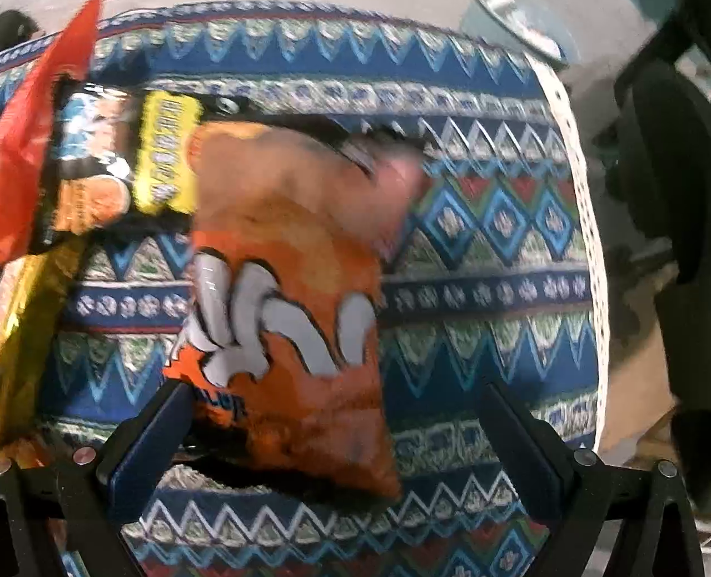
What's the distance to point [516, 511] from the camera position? About 15.6 cm.
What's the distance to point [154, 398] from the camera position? About 8.6 cm.
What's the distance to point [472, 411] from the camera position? About 16.7 cm.
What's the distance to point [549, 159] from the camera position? About 19.1 cm.
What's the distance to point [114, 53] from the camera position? About 15.1 cm.
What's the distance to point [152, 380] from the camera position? About 14.4 cm.
